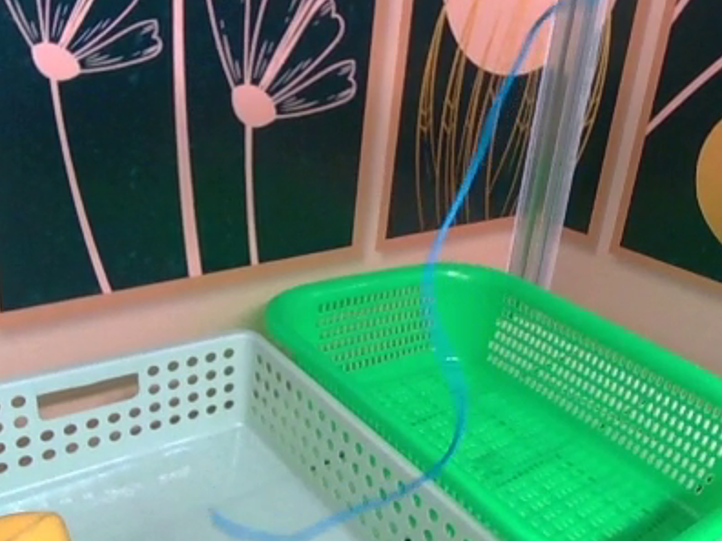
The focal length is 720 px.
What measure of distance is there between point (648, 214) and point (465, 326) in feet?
0.803

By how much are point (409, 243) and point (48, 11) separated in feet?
1.293

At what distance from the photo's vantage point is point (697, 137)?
708 millimetres

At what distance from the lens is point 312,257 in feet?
2.179

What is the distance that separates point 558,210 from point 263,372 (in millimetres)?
443

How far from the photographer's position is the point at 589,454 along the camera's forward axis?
58.8 cm

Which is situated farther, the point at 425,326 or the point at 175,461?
the point at 425,326

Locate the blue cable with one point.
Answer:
(460, 394)

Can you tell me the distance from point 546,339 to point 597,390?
0.225 feet

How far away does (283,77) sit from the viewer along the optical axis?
0.581 meters

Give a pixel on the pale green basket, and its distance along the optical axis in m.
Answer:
(57, 394), 0.497 m

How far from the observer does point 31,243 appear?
0.499 meters

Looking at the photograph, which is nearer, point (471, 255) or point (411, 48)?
point (411, 48)

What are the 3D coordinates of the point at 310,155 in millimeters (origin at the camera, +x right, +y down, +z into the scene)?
(-42, -98, 625)

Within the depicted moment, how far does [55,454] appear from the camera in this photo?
0.501 meters

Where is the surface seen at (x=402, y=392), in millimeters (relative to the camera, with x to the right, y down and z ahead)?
(38, 111, 655)

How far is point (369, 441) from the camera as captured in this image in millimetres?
451

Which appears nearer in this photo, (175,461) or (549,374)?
(175,461)

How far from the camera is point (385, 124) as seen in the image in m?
0.667
